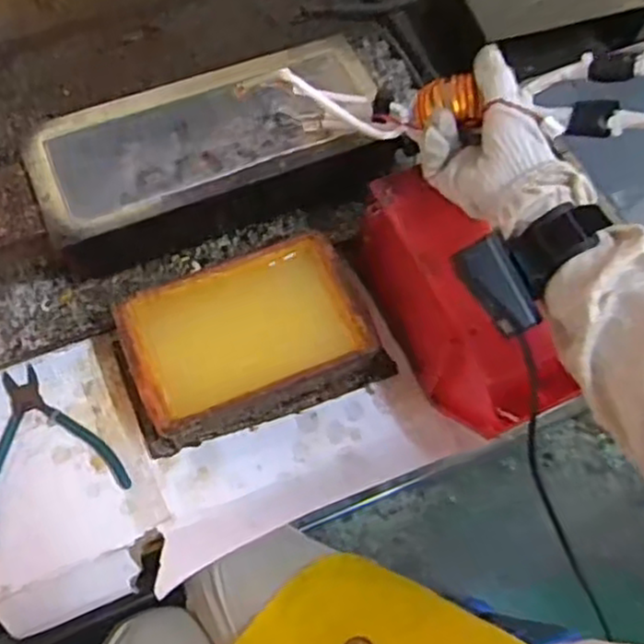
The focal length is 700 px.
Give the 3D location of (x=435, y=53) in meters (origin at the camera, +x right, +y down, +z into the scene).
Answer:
(0.141, -0.333, 0.874)

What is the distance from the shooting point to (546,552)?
1406mm

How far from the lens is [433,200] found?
1.915 ft

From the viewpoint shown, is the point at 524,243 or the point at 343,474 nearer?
the point at 524,243

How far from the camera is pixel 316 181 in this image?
72.3 centimetres

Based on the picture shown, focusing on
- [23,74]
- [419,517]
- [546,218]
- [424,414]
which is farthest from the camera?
[419,517]

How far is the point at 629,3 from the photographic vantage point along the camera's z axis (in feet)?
2.63

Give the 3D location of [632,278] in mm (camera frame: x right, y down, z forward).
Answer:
(194, -27, 444)

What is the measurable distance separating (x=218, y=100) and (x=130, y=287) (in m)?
0.20

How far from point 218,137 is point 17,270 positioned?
235 mm

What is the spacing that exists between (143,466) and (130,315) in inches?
5.17

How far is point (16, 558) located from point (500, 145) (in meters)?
0.50

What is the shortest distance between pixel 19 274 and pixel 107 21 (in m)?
0.35

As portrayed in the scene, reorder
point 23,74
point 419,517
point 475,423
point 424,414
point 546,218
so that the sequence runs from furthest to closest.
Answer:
point 419,517 > point 23,74 > point 424,414 > point 475,423 > point 546,218

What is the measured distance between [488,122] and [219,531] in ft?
1.26

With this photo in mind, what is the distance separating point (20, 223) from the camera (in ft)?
2.04

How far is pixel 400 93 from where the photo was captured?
707 mm

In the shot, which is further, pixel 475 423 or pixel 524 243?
pixel 475 423

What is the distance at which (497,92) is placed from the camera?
0.54m

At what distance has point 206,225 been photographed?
0.69 metres

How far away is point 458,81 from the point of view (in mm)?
556

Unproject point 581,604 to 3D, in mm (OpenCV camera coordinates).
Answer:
(518, 564, 1412)

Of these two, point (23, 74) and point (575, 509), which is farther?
point (575, 509)
